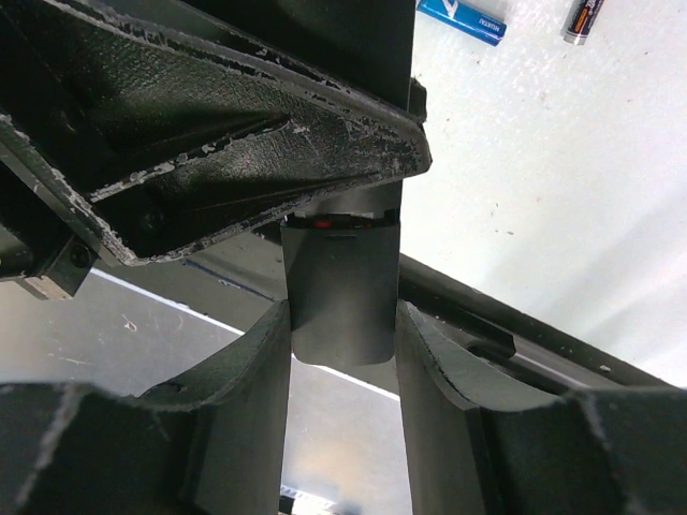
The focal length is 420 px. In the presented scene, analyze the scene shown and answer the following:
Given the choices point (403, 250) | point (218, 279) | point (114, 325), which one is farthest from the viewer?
point (114, 325)

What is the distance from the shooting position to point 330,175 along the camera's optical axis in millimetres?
108

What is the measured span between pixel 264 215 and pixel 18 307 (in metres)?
0.469

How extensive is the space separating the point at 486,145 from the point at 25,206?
0.223 meters

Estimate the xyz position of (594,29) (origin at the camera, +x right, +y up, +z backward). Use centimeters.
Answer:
(11.8, 11.1, -19.9)

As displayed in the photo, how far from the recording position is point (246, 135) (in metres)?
0.098

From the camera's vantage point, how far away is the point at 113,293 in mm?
395

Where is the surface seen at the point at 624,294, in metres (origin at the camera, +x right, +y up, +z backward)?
(0.200, -0.025, -0.301)

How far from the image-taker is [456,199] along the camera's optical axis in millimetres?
273

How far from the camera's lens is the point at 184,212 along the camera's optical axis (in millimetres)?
115

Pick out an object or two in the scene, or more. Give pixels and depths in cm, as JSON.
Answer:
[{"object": "dark battery", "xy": [582, 19], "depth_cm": 18.9}, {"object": "blue battery", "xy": [461, 19], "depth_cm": 19.7}, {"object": "orange-red battery", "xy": [321, 223], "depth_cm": 13.2}]

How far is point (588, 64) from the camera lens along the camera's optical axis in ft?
0.686

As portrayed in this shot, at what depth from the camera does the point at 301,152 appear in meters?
0.103

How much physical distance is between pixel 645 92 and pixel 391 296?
0.184 meters

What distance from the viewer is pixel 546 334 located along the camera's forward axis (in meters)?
0.356

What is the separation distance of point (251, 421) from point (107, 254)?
0.206 feet

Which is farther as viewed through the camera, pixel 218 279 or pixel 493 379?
pixel 218 279

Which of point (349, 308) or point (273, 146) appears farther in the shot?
point (349, 308)
